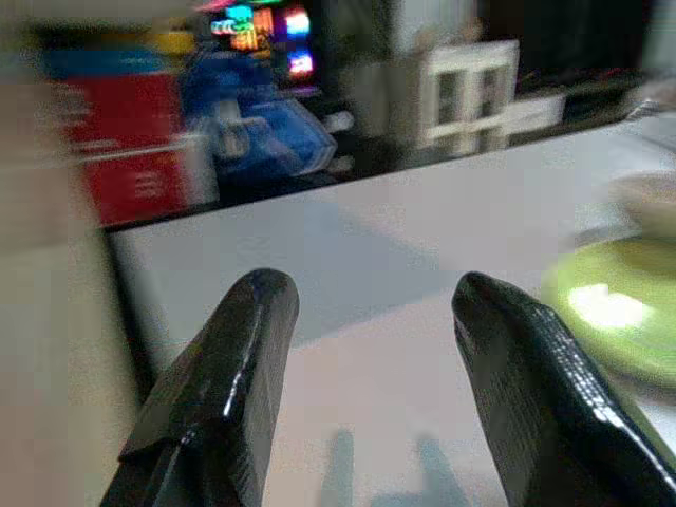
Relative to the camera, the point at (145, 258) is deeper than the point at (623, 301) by 0.151 m.
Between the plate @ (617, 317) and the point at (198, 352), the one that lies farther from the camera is the plate @ (617, 317).
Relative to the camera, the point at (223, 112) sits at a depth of 0.747 m.
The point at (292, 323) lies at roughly 0.104 m from the camera.
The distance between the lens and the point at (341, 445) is 0.262 m.
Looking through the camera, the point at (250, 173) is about 0.792 m away.
